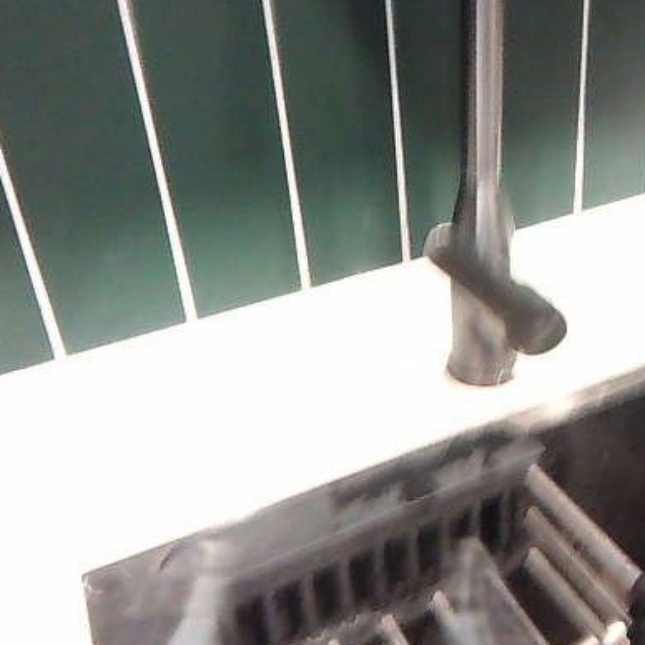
Which way is the faucet seen at (484, 203), left or right of the gripper jaws? Reply in plain English. Pretty sure it's right.
how much further does the gripper need to advance to be level with the faucet seen at (484, 203)
Reply in plain English. 0.348 metres forward.
